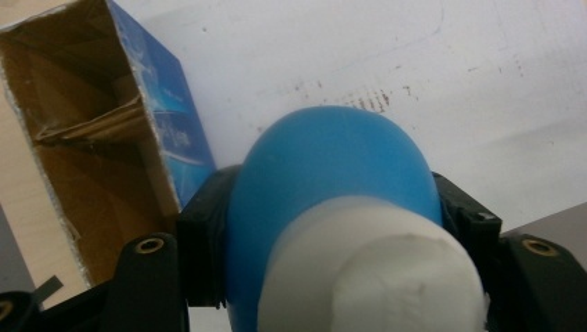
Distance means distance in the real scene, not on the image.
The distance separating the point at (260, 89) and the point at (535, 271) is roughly 38.6 centimeters.
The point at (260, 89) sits 41.4 centimeters from the camera.
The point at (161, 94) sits 28.7 centimeters from the camera.
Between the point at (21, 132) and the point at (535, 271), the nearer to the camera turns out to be the point at (535, 271).
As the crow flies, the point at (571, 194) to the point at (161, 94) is 56.2 centimeters.
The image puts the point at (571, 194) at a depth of 43.5 centimeters.
